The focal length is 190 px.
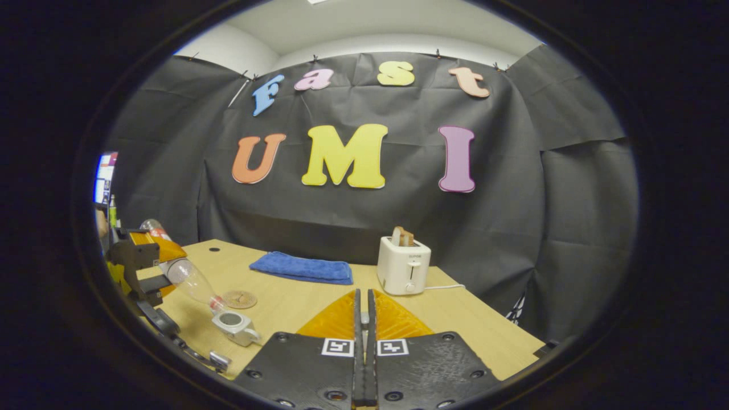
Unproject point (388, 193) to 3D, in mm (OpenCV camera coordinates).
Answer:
(104, -124, 702)

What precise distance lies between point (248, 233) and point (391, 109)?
3.090 feet

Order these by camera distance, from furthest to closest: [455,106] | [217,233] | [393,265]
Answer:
[217,233], [455,106], [393,265]

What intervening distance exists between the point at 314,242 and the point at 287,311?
1.450 feet

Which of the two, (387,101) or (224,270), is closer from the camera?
(224,270)

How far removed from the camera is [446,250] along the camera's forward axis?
0.70 metres

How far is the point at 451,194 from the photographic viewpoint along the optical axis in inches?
25.51

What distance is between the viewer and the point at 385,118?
26.70 inches

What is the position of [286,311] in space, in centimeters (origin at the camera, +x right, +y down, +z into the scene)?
(-17.6, 24.1, 37.2)

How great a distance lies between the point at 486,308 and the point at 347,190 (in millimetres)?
675

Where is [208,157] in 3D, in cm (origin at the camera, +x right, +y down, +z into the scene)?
(-81.3, -39.1, 69.7)

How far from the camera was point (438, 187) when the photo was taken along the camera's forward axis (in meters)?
0.66

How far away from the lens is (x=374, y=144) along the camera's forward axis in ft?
2.28

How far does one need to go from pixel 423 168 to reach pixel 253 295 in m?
0.73

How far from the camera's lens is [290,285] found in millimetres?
527

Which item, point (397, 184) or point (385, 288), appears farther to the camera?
point (397, 184)

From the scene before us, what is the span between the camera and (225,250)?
2.423 feet

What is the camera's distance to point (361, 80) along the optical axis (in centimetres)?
68.0

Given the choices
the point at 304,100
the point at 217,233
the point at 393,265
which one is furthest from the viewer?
the point at 217,233

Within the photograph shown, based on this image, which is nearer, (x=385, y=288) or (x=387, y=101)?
(x=385, y=288)

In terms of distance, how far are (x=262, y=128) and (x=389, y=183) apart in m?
0.75

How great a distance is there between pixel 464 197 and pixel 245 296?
808 millimetres

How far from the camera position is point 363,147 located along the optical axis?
705 millimetres
